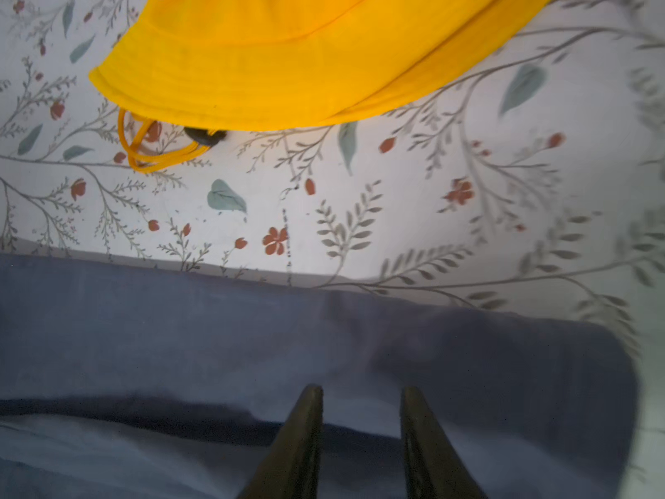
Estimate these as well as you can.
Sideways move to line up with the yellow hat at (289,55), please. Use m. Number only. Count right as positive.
-0.043
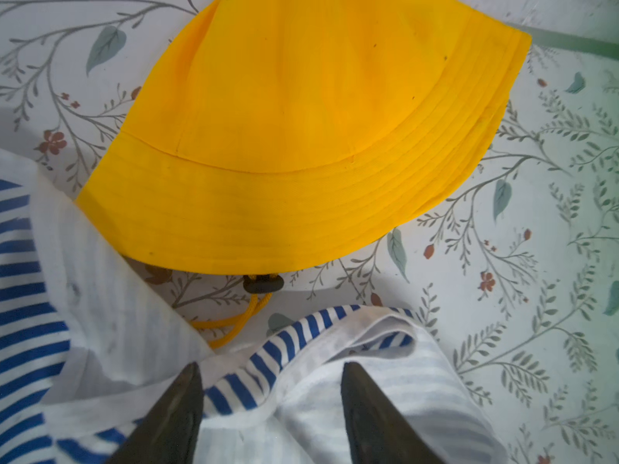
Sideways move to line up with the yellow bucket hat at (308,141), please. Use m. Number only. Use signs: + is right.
0.015
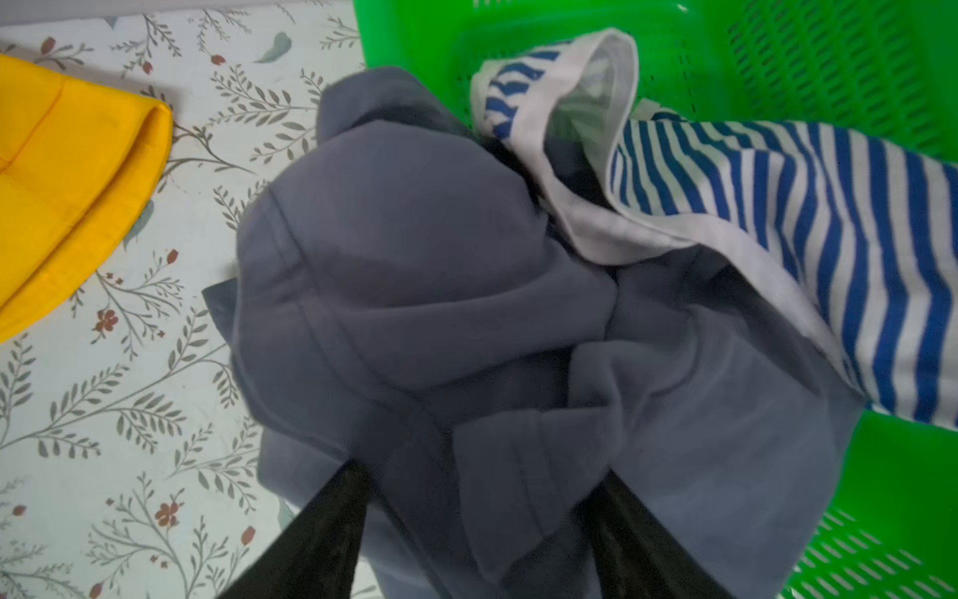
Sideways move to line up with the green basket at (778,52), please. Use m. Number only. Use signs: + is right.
0.183
